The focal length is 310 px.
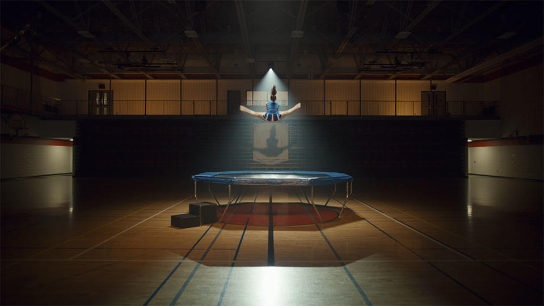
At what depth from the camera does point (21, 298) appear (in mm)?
2512

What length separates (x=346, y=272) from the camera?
3.10m

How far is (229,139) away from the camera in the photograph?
1647 centimetres

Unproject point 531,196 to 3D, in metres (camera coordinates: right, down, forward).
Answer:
(7.56, 1.27, 9.17)

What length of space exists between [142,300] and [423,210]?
6099mm

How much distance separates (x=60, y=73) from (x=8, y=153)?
6110 millimetres

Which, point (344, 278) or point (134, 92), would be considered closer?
point (344, 278)

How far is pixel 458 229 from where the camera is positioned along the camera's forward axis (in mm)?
4941

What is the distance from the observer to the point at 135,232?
473 cm

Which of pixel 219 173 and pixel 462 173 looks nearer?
pixel 219 173

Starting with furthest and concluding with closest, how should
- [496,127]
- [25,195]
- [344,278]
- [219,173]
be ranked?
[496,127], [25,195], [219,173], [344,278]

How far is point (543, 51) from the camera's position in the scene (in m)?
13.3

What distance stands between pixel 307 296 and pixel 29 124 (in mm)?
17870

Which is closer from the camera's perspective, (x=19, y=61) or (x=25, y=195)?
(x=25, y=195)

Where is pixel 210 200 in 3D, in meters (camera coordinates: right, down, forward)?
(-1.63, 1.26, 8.27)

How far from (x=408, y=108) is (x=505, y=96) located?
4.66 meters

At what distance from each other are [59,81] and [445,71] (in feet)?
71.2

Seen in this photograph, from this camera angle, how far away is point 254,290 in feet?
8.77

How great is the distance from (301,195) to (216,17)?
8577mm

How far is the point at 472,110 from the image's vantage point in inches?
720

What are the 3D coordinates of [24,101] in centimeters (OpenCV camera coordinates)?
(-1208, -253, 1535)

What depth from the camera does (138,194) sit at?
9.55 m

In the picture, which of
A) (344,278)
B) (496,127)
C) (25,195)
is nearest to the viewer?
(344,278)
